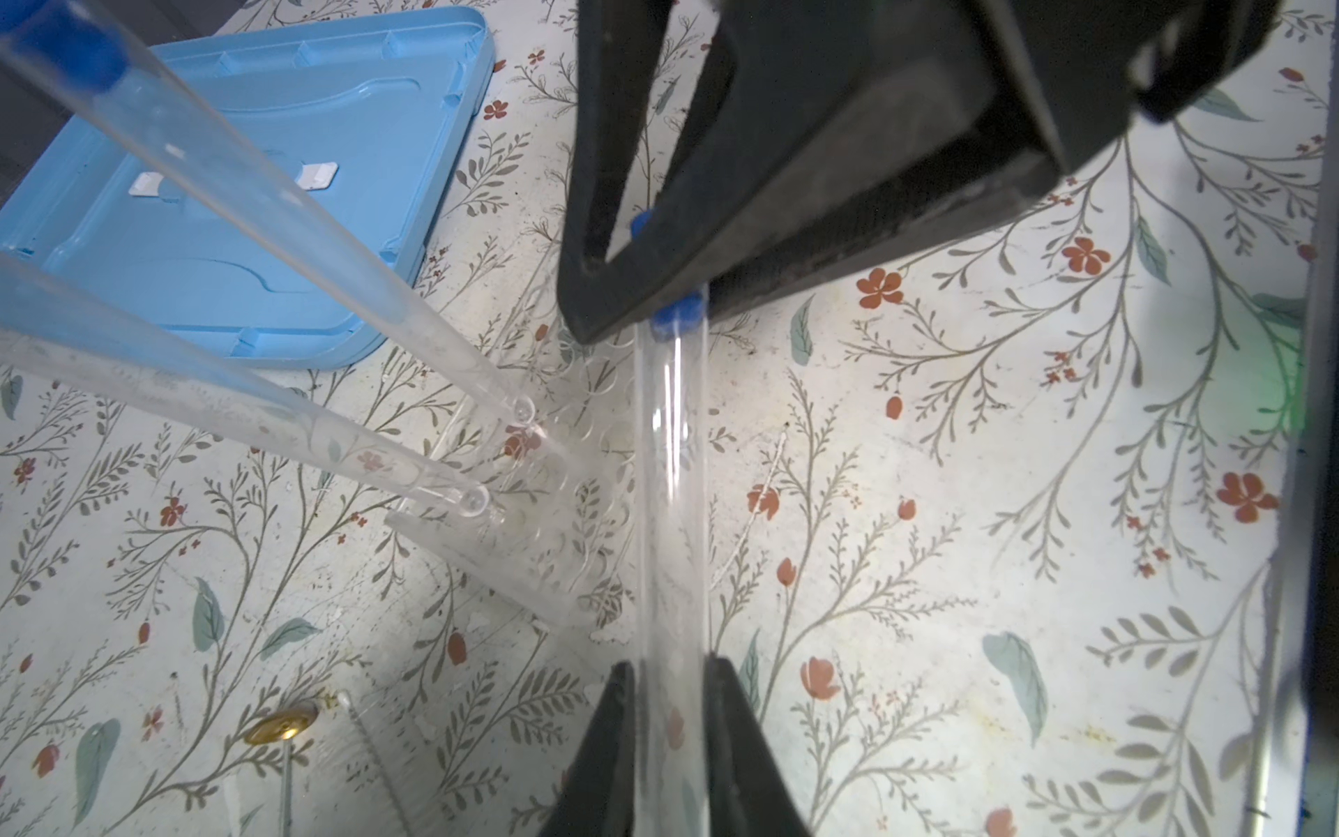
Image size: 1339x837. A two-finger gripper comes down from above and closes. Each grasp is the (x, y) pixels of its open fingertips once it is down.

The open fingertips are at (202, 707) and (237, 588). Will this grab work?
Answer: No

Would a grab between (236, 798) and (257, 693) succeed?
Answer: No

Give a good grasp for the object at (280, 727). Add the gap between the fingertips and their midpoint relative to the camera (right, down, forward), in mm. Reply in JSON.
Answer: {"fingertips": [[286, 776], [301, 674]], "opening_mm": 31, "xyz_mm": [-141, 107, 176]}

